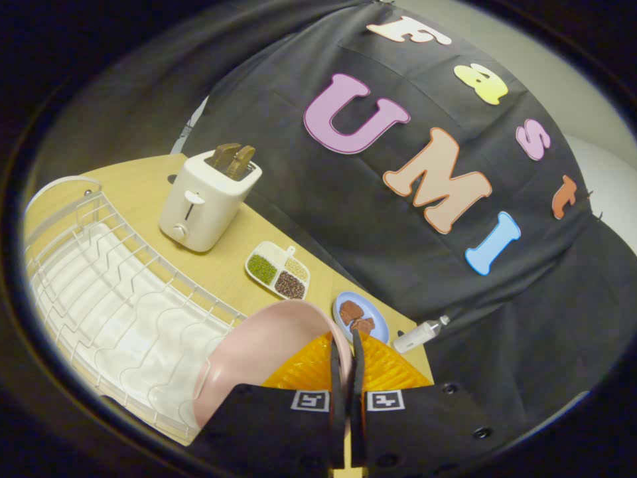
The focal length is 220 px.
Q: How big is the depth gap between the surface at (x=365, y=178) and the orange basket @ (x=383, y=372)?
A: about 22.8 inches
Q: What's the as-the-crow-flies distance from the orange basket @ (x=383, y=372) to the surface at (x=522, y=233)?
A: about 38.1 inches
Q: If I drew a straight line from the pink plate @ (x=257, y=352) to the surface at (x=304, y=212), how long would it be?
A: about 23.1 inches
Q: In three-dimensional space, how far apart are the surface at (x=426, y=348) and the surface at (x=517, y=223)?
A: about 31.8 inches
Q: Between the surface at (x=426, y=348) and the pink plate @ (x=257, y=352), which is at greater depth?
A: the surface at (x=426, y=348)
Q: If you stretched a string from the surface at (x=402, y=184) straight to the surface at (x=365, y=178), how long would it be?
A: about 4.8 inches
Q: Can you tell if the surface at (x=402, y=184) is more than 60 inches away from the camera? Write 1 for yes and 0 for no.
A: 0
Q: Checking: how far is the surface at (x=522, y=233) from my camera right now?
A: about 23.6 inches
